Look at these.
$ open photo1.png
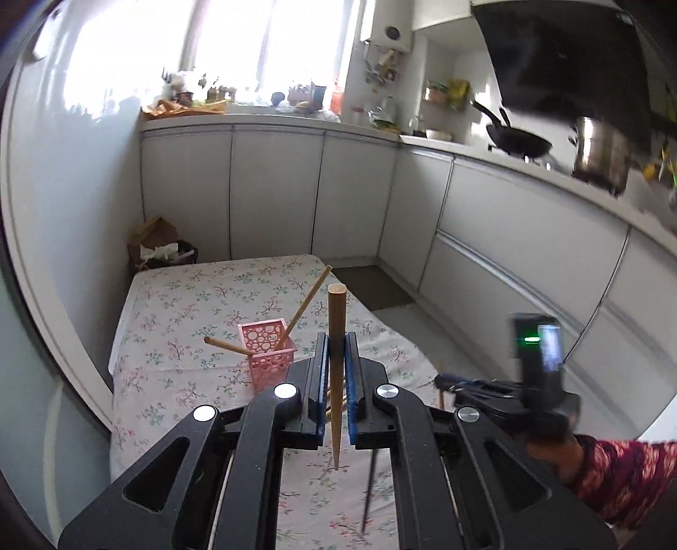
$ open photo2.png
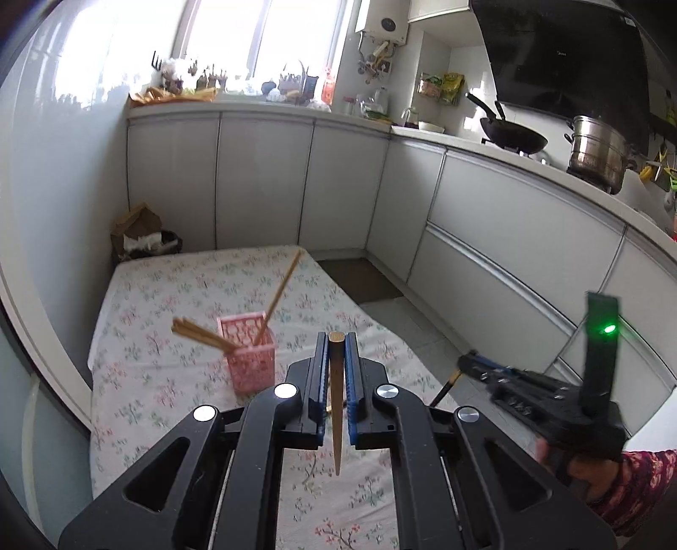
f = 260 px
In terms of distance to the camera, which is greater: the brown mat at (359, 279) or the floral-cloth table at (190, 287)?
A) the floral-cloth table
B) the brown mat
B) the brown mat
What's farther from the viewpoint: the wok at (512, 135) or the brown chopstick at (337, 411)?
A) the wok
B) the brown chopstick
A) the wok
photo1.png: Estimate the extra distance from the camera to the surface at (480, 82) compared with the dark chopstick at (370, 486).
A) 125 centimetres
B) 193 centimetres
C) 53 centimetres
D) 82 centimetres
D) 82 centimetres
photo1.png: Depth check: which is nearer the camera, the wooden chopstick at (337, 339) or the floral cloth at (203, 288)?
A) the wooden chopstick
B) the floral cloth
A) the wooden chopstick
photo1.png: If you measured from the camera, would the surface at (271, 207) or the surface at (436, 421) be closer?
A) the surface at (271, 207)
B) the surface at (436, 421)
B) the surface at (436, 421)
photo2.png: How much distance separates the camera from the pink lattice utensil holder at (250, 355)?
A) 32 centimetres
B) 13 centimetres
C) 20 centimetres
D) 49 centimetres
A) 32 centimetres
